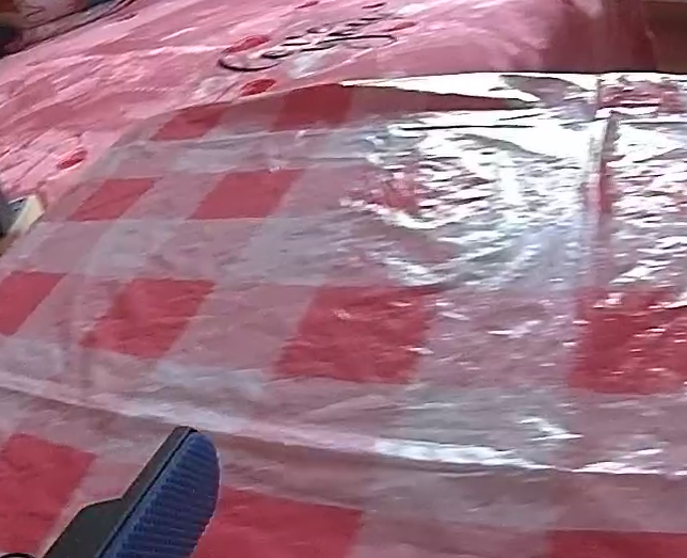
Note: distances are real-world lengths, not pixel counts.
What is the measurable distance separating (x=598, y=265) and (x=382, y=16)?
0.859 metres

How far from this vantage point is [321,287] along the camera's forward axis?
11.73 inches

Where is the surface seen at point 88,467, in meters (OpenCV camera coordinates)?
(-0.103, 0.073, 0.239)

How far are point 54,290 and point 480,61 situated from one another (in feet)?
1.970

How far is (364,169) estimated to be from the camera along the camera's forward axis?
38.2 cm

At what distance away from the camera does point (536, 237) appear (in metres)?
0.288

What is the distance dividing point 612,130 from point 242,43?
85.1cm

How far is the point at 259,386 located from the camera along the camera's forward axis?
0.254 m

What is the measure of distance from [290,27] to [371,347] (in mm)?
953

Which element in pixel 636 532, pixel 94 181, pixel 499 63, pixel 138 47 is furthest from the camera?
pixel 138 47

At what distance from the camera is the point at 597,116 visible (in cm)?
36.7

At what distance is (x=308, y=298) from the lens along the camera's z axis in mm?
294

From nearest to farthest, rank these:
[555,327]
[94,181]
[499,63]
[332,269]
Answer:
1. [555,327]
2. [332,269]
3. [94,181]
4. [499,63]

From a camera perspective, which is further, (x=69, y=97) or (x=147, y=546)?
(x=69, y=97)

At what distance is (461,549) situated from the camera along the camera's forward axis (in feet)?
0.579

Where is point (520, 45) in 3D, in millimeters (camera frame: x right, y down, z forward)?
(233, -320, 834)

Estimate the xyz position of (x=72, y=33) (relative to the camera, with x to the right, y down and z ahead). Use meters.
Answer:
(-0.846, -0.709, 1.767)

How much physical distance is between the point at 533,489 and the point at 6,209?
2.136ft

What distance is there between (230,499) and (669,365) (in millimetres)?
159

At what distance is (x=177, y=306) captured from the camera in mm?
314

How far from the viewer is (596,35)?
110.1 cm

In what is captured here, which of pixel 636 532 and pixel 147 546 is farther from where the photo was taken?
pixel 636 532

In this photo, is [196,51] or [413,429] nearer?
[413,429]
